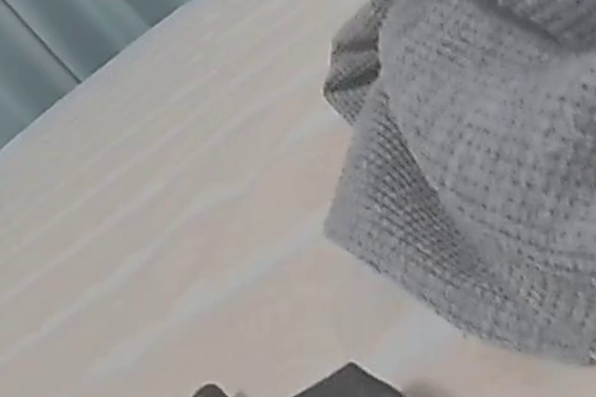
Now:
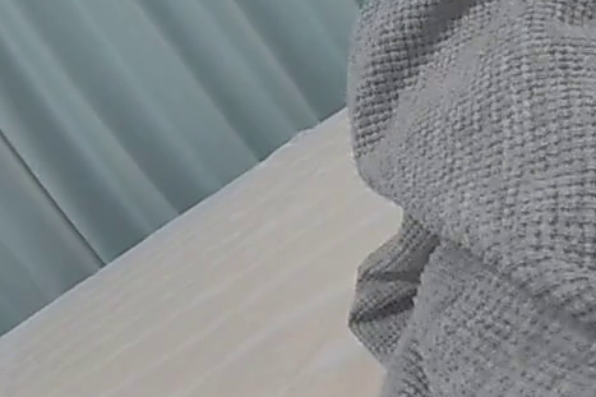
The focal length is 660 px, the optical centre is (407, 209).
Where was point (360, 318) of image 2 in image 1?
[334, 87]
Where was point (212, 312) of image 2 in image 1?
[191, 105]
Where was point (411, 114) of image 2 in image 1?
out of view
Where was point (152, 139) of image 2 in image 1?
out of view
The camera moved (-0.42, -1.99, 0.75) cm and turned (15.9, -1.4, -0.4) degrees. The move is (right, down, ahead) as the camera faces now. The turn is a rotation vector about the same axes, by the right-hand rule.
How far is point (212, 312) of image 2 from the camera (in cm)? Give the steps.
Match in image 1: (191, 105)
Lens distortion: too large to triangulate
Estimated depth ~ 46.6 cm
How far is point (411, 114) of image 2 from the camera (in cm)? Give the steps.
Match in image 1: out of view, so can't triangulate
Estimated depth ~ 18.5 cm
